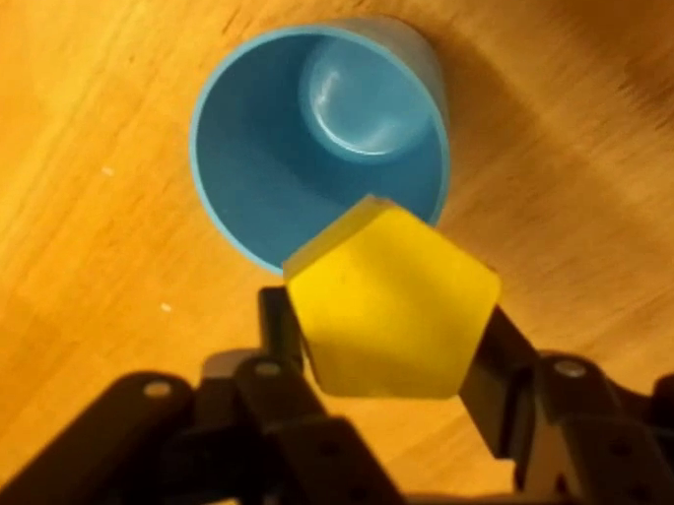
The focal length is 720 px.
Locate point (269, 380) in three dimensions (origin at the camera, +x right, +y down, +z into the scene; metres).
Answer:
(-0.011, 0.022, 0.121)

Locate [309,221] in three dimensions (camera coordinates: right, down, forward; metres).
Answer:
(-0.010, -0.011, 0.260)

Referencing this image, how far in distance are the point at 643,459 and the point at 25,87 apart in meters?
0.30

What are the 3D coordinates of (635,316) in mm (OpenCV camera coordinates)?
(114, 25, 295)

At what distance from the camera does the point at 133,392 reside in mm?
112

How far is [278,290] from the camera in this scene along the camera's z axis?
0.16 metres

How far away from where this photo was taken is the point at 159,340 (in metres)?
0.37

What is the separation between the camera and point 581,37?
0.26 m

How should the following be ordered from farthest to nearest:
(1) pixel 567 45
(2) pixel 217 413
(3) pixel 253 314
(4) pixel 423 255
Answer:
(3) pixel 253 314 → (1) pixel 567 45 → (4) pixel 423 255 → (2) pixel 217 413

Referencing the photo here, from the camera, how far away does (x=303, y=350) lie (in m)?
0.15

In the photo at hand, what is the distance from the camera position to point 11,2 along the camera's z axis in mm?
303

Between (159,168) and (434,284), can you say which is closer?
(434,284)

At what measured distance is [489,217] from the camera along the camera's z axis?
29.1 cm

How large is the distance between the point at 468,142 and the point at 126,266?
17.5 centimetres

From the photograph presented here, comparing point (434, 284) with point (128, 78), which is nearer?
point (434, 284)

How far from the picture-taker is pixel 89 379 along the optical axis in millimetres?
393

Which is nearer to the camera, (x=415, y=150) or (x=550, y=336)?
(x=415, y=150)

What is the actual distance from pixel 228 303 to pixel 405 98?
0.13 meters

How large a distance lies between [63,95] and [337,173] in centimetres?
13.4

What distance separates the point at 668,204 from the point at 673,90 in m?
0.04

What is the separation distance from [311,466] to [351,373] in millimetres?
54

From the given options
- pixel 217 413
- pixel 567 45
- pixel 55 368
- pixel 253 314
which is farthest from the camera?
pixel 55 368

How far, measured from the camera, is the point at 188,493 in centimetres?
11.5
